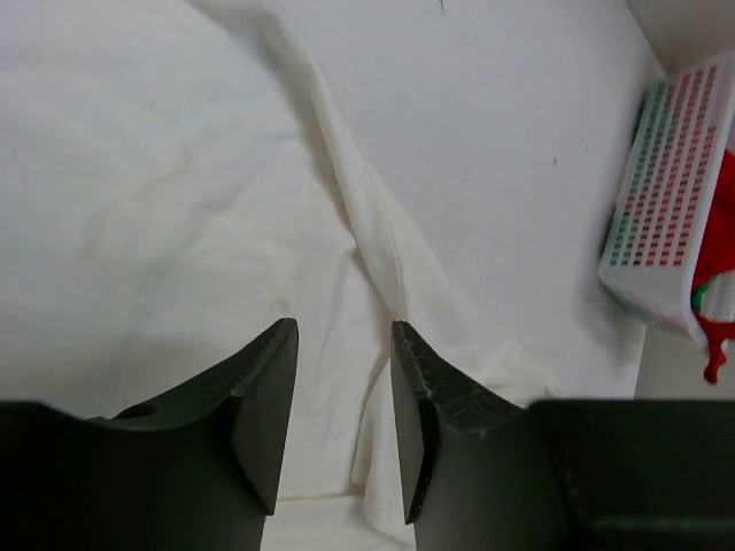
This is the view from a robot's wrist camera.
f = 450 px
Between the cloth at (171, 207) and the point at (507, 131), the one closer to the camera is the cloth at (171, 207).
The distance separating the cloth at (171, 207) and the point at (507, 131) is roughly 29.0 centimetres.
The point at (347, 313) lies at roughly 28.7 centimetres from the camera.
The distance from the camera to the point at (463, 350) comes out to 37.6 centimetres.
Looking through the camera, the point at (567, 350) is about 51.3 centimetres away.
